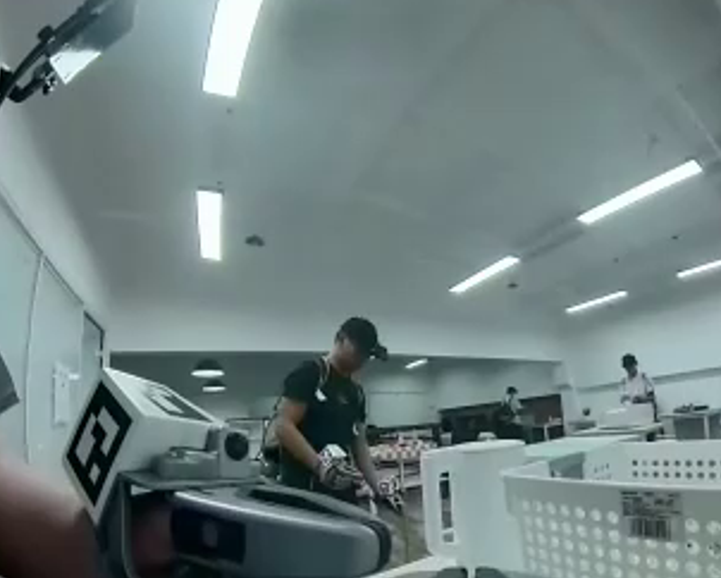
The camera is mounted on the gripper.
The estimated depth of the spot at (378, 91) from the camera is 10.3ft.
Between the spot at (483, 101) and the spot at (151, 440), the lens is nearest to the spot at (151, 440).
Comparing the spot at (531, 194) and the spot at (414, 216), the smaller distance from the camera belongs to the spot at (531, 194).
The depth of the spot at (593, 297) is 19.1ft.
